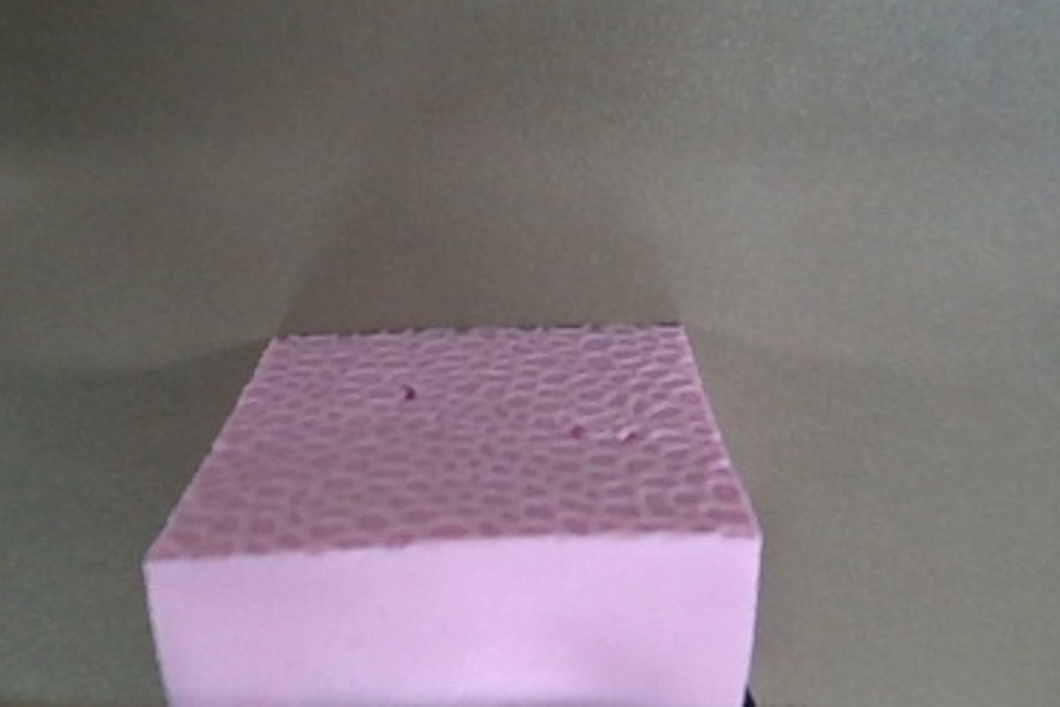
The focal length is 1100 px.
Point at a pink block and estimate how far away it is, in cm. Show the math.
Location: (450, 572)
Endpoints: (154, 624), (750, 624)
Size in pixels = 750 − 154 = 596 px
Actual size ≈ 5.6 cm
Distance = focal length × actual size ÷ size in pixels = 1100 × 5.6 ÷ 596 = 10.3 cm
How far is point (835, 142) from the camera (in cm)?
15.3
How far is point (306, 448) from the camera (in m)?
0.121
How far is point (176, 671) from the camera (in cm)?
10.3
